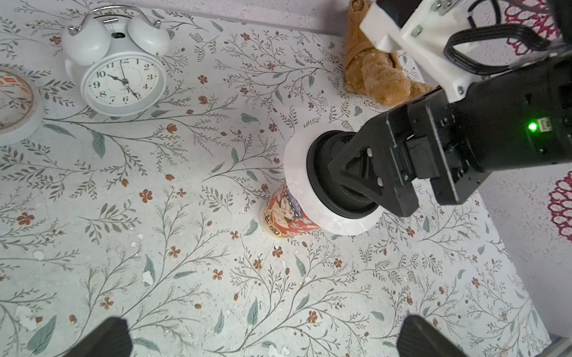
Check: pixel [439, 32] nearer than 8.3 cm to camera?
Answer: No
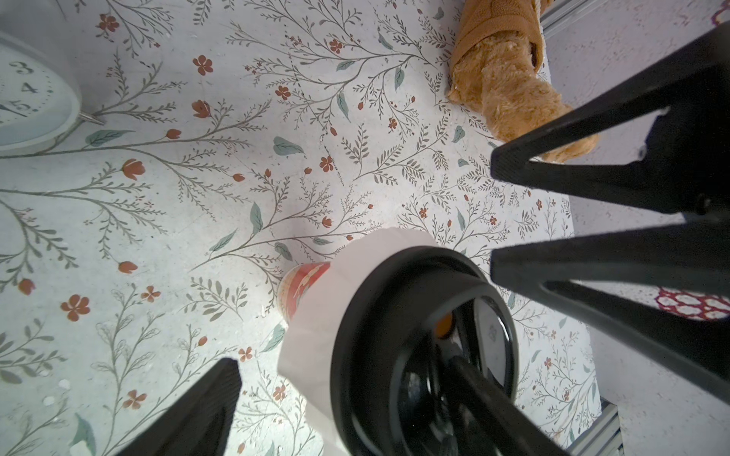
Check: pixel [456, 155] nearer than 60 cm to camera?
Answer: Yes
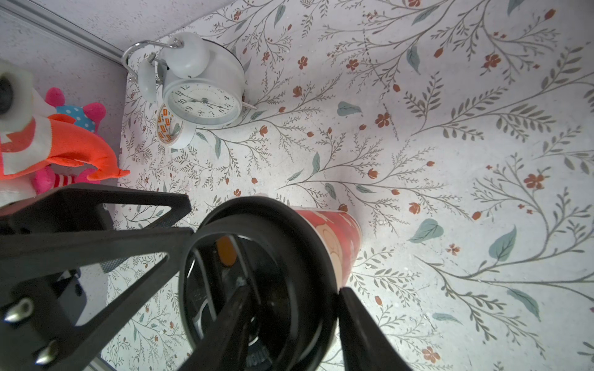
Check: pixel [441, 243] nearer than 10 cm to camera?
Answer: No
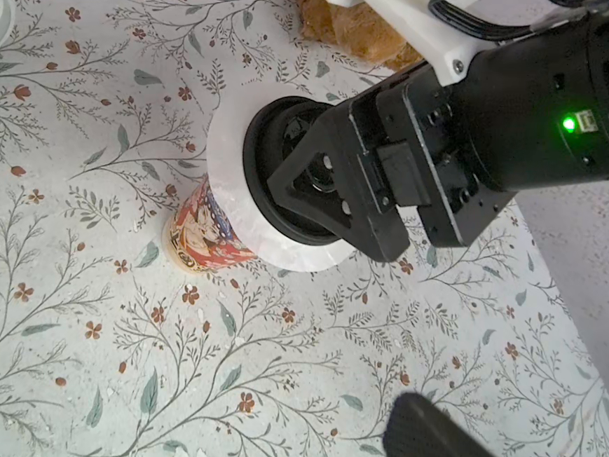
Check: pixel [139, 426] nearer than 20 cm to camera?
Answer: No
